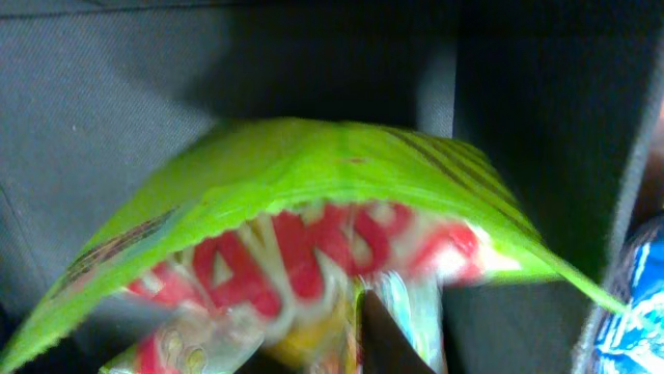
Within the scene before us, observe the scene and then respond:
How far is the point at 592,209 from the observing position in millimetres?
71

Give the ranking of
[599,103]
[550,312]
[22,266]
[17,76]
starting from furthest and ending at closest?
[22,266] > [17,76] > [550,312] > [599,103]

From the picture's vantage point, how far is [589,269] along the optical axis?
7.3 cm

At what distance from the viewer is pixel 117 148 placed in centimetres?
12.2

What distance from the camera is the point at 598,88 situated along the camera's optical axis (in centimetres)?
6.8

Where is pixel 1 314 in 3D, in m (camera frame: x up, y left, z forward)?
(-0.053, 0.140, 0.141)

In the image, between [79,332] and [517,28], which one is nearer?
[517,28]

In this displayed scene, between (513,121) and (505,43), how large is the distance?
23 mm

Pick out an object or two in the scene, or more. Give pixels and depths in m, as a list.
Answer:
- blue wrapper (638, 301): 0.148 m

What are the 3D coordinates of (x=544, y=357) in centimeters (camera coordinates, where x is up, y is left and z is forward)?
(-4.7, -5.8, 9.3)

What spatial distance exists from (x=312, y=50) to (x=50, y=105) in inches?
3.63

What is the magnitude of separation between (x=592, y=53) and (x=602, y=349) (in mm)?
169

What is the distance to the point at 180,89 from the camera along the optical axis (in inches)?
4.63

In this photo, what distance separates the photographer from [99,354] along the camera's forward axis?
0.15m

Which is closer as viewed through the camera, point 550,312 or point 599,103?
point 599,103

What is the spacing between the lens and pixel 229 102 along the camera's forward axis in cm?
12.1

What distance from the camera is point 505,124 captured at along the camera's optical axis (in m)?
0.10

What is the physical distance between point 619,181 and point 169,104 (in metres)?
0.13
